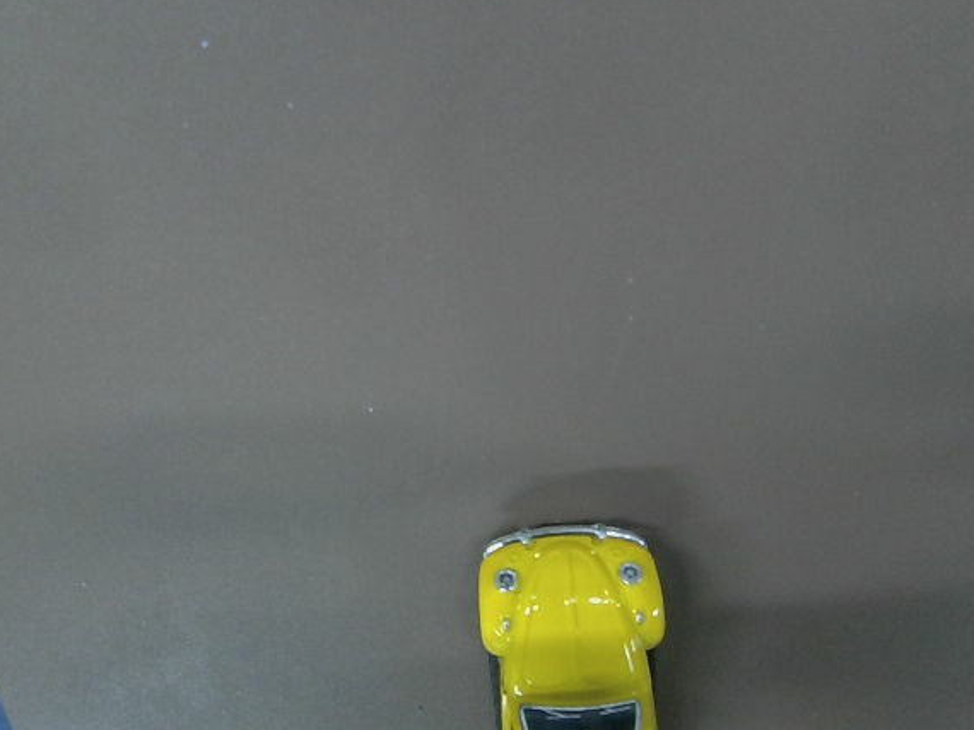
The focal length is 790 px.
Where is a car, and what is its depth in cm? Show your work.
Position in the image: (573, 612)
Edges: (482, 640), (660, 640)
Apparent span = 660 - 482 = 178 px
Physical span ~ 4.5 cm
Depth = focal length * physical span / apparent span = 790 * 4.5 / 178 = 20.0 cm
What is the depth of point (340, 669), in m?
0.24
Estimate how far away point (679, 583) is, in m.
0.22
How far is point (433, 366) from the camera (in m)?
0.20
